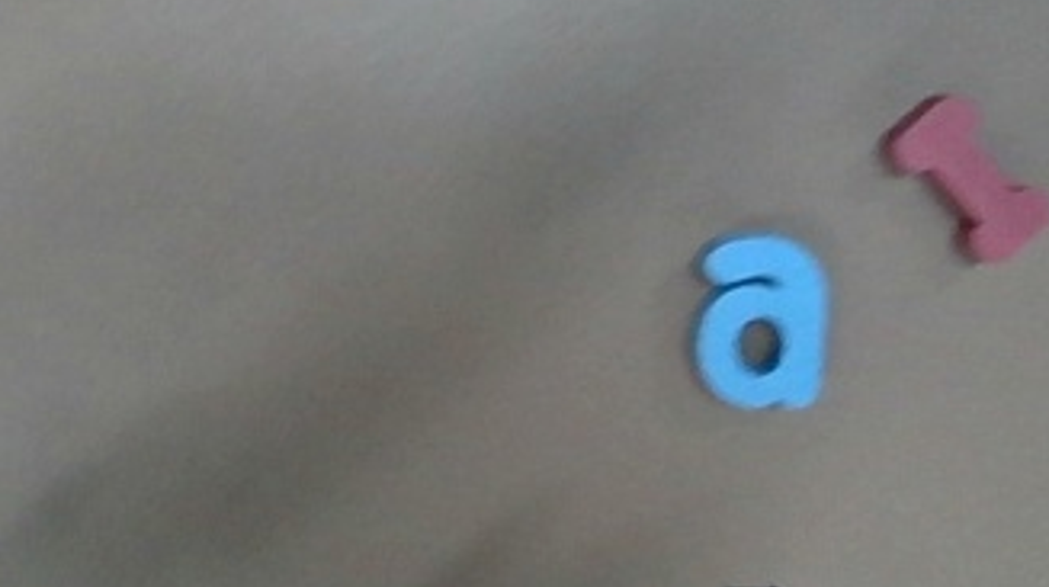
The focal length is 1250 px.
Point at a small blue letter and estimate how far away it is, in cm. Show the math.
Position in the image: (765, 274)
Opposite edges: (760, 235), (760, 408)
Apparent size = 408 − 235 = 173 px
Physical size ≈ 3.3 cm
Distance = focal length × physical size ÷ apparent size = 1250 × 3.3 ÷ 173 = 23.8 cm
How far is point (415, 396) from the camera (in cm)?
24.1
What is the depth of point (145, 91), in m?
0.235
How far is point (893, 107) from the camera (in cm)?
23.9
